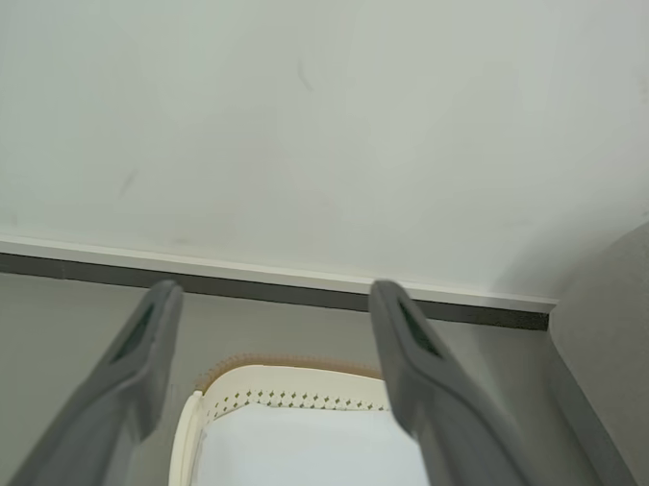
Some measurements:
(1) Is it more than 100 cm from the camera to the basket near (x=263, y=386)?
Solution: No
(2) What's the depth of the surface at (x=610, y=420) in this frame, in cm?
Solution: 59.6 cm
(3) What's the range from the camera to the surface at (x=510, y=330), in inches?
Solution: 34.5 in
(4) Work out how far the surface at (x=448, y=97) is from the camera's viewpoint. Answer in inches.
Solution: 24.5 in
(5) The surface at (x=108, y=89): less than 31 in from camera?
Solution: Yes
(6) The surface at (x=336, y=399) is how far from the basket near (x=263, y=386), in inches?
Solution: 3.4 in
